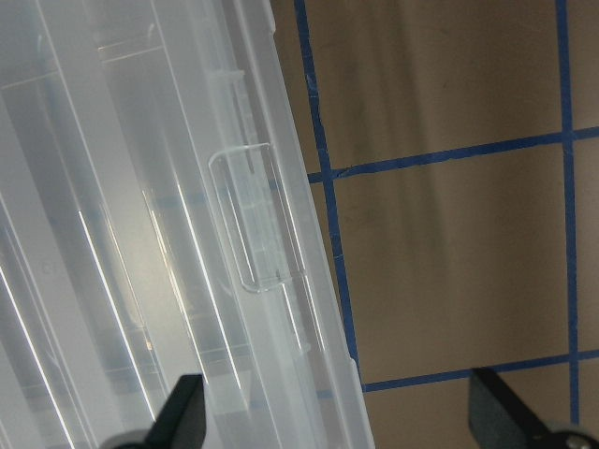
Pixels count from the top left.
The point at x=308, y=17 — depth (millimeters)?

Maybe 398 millimeters.

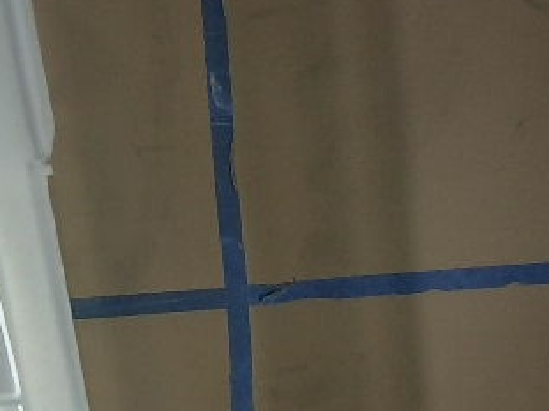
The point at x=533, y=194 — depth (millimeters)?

Maybe 365 millimeters.

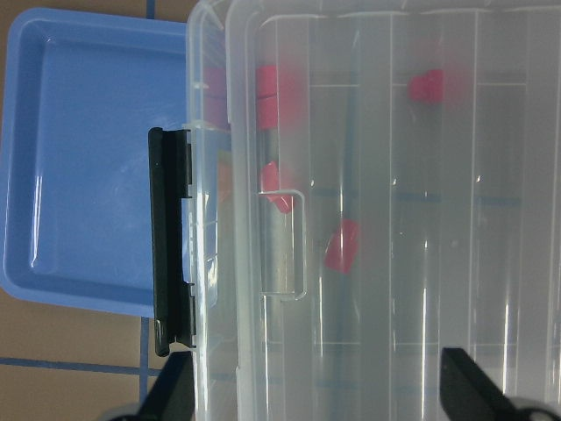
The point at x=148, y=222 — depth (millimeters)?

Maybe 487 millimeters.

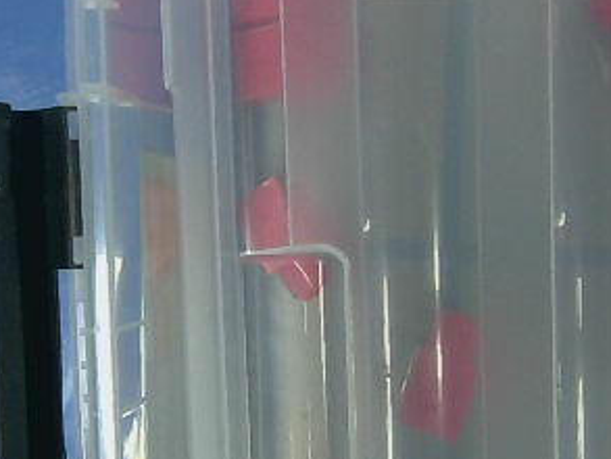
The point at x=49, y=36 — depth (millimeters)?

Maybe 480 millimeters.

